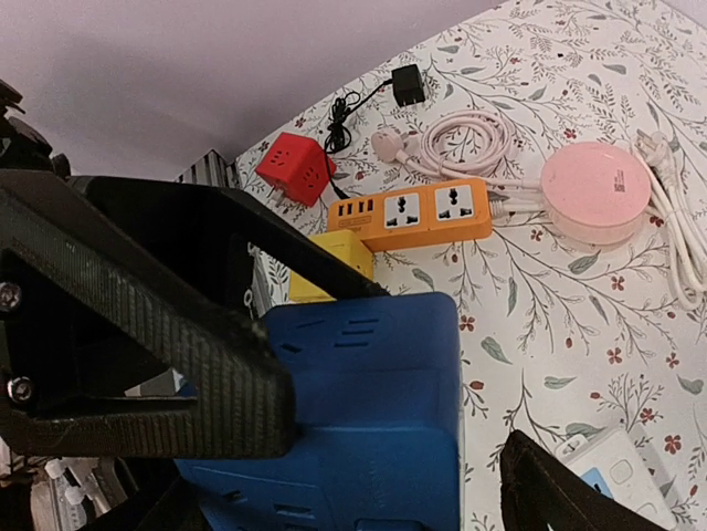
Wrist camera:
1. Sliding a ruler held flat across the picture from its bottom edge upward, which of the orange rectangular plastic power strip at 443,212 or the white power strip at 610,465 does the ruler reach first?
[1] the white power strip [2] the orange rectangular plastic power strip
[1]
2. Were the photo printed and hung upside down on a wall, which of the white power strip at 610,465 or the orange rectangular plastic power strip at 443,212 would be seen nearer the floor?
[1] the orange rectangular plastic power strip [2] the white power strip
[1]
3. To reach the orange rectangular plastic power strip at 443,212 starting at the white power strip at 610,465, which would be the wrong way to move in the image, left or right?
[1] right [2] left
[1]
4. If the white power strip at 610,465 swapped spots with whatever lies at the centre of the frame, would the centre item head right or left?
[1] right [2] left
[1]
